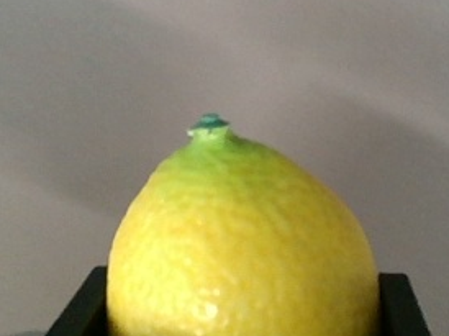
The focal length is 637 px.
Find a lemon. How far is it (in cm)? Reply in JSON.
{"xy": [241, 292], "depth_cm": 12.2}
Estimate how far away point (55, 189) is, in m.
0.263
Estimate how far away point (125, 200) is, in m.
0.264
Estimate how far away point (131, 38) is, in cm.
24.7
